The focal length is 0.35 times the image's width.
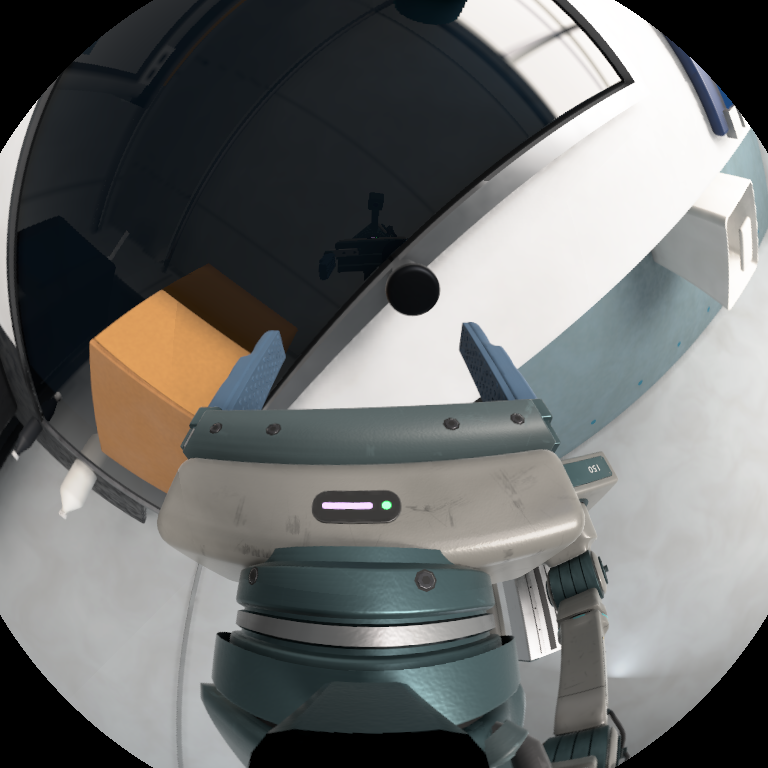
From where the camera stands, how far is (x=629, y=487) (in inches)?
53.56

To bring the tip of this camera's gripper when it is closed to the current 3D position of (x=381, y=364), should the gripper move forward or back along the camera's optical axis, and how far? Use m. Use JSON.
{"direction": "forward", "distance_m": 0.138}

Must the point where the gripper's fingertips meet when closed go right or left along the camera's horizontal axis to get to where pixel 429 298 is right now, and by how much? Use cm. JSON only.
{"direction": "right", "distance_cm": 3.8}

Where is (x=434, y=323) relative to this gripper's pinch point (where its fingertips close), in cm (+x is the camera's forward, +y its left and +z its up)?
(10.8, -6.0, 3.5)

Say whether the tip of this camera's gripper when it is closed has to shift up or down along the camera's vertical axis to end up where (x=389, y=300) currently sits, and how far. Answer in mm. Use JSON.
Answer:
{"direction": "up", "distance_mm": 27}

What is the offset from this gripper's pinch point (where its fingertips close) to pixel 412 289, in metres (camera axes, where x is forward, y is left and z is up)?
(0.003, -0.026, 0.033)

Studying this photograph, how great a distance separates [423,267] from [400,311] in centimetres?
3.3

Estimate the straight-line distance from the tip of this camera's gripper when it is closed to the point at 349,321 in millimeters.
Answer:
86

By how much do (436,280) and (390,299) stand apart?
0.03 m

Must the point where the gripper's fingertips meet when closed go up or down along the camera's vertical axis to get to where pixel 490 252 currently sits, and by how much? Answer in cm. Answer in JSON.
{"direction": "up", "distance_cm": 9.8}

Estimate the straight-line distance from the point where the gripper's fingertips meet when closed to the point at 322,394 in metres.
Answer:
0.18

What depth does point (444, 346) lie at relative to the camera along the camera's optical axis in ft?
0.94

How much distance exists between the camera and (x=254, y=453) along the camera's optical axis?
0.07 metres

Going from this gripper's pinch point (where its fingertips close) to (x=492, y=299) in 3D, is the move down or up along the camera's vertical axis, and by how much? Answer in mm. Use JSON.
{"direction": "up", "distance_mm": 59}

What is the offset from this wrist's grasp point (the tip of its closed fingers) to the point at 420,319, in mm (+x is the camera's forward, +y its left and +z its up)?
(105, -45, 38)

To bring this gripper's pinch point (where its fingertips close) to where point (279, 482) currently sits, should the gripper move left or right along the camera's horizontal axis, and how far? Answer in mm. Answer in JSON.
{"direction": "left", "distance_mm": 16}

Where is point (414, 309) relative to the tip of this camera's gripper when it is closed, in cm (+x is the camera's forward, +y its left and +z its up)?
(1.2, -2.8, 2.2)

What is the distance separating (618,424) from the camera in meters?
1.69

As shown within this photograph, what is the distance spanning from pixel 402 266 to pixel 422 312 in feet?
0.11

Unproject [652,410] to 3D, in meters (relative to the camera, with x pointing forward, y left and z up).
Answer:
(1.459, -2.255, -0.223)
